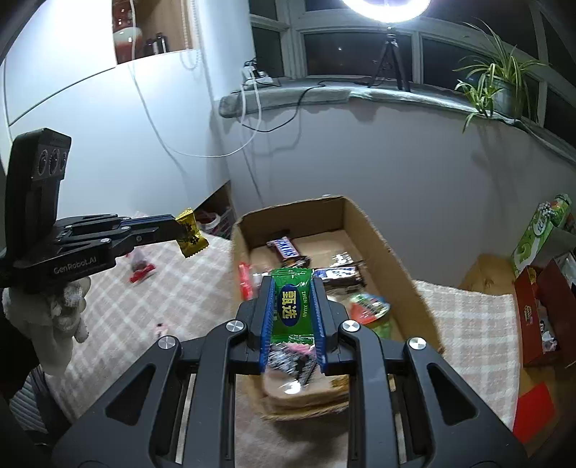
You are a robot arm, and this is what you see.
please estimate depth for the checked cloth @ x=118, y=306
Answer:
Approximately 10 inches
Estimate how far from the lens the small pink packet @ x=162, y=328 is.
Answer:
Approximately 9 inches
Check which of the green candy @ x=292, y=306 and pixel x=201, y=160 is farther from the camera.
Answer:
Pixel x=201, y=160
